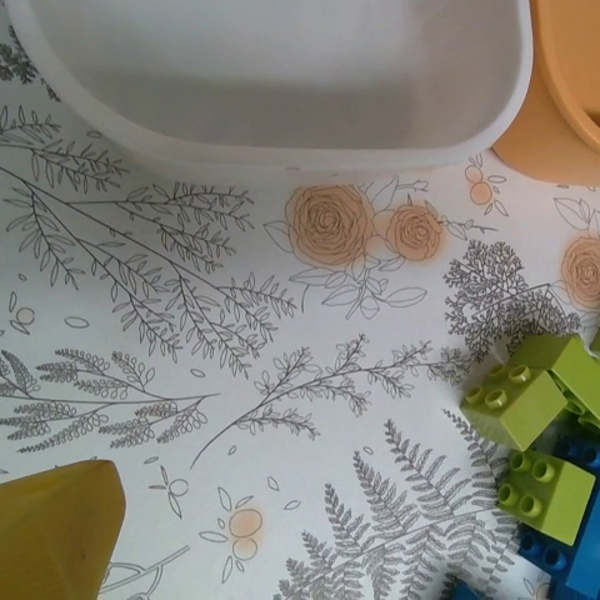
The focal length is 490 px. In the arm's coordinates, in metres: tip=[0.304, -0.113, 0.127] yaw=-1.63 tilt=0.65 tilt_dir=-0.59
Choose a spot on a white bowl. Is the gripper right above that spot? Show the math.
White bowl: pixel (213, 90)
Where the gripper would land: (263, 413)
Gap right in the image ≈ -0.022 m
Gap up in the image ≈ 0.132 m
Image right, in the arm's axes = (cos(yaw), sin(yaw)) = (cos(-1.63), sin(-1.63)) = (-0.059, -0.998)
Image up, in the arm's axes = (-sin(yaw), cos(yaw)) = (0.998, -0.059)
Move = gap right × image right + gap up × image up = -0.022 × (-0.059, -0.998) + 0.132 × (0.998, -0.059) = (0.133, 0.014) m
Target = tip + move = (0.304, -0.113) + (0.133, 0.014) = (0.437, -0.099) m
Distance to move = √(0.133² + 0.014²) = 0.134 m
Lined up (within 0.02 m)? 0.134 ≥ 0.02, so no
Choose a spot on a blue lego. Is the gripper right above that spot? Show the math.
Blue lego: pixel (579, 565)
Where the gripper would land: (263, 413)
Gap right in the image ≈ 0.130 m
Gap up in the image ≈ -0.069 m
Image right, in the arm's axes = (cos(yaw), sin(yaw)) = (cos(-1.63), sin(-1.63)) = (-0.059, -0.998)
Image up, in the arm's axes = (-sin(yaw), cos(yaw)) = (0.998, -0.059)
Move = gap right × image right + gap up × image up = 0.130 × (-0.059, -0.998) + (-0.069) × (0.998, -0.059) = (-0.077, -0.126) m
Target = tip + move = (0.304, -0.113) + (-0.077, -0.126) = (0.227, -0.239) m
Distance to move = √((-0.077)² + (-0.126)²) = 0.148 m
Lined up (within 0.02 m)? 0.148 ≥ 0.02, so no
